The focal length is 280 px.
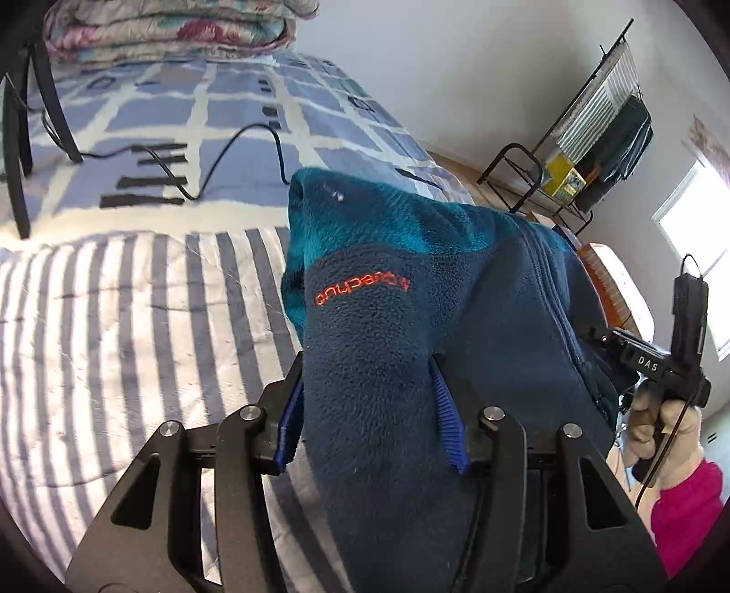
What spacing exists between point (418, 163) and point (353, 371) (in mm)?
443

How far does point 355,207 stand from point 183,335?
11.8cm

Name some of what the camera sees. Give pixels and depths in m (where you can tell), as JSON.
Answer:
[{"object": "striped quilt", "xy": [114, 329]}, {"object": "black cable", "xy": [219, 155]}, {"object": "blue checked sheet", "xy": [228, 105], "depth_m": 0.332}]

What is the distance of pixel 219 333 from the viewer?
147 mm

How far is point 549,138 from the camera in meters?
1.227

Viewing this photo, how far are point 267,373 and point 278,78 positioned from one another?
0.648 metres

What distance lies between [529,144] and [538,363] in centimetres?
211.0

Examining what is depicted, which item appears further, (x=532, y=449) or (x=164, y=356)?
(x=164, y=356)

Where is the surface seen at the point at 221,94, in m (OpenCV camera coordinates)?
(-0.244, -0.335, 0.349)

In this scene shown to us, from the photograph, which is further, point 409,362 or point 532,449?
point 409,362

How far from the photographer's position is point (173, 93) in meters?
0.303

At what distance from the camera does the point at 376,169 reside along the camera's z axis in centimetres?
36.4

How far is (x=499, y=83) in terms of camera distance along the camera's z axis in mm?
1128

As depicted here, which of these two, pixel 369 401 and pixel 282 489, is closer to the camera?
pixel 369 401

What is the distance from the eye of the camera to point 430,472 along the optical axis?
0.077 meters

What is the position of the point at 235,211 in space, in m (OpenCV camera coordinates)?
(-0.109, -0.066, 0.214)

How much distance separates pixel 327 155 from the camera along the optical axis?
33.6cm

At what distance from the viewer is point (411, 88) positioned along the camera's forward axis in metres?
1.110
